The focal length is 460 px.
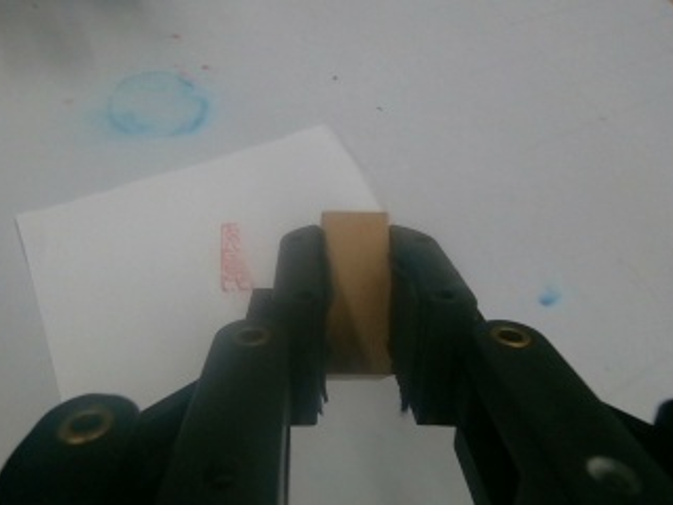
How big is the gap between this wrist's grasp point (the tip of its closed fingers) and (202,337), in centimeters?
8.7

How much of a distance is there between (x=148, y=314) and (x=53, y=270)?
43 millimetres

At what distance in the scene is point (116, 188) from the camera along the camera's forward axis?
19.8 cm

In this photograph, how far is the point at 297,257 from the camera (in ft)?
0.30

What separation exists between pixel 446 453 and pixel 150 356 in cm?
11.6

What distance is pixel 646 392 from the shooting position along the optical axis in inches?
7.78

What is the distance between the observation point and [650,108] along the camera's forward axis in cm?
29.1

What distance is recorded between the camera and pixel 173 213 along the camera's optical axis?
19.7cm

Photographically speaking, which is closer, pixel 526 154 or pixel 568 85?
pixel 526 154

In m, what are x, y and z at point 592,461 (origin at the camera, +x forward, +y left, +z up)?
(0.050, -0.028, -0.023)

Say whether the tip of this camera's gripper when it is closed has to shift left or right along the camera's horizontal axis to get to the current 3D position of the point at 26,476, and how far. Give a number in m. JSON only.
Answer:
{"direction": "left", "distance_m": 0.039}

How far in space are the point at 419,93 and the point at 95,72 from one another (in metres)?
0.17

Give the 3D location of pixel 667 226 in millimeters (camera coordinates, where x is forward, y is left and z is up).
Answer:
(246, -174, 14)

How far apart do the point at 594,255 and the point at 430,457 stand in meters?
0.13

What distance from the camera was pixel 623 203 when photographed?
0.813 ft

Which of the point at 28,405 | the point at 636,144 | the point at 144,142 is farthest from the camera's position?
the point at 636,144

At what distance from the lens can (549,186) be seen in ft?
0.80

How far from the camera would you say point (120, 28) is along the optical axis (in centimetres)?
24.5

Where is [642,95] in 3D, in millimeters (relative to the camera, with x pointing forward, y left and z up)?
(296, -194, 99)

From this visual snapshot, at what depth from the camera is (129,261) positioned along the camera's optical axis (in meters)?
0.18

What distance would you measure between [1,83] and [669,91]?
39.0 centimetres

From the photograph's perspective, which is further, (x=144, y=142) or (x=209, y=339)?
(x=144, y=142)

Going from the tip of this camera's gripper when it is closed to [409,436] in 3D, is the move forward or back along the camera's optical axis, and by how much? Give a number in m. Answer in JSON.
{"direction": "forward", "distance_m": 0.058}

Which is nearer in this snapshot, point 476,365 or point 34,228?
point 476,365

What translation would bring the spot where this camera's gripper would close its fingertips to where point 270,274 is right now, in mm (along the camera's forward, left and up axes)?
(79, 32, -3)

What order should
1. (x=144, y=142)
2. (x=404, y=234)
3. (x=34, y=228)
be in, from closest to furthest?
(x=404, y=234) → (x=34, y=228) → (x=144, y=142)
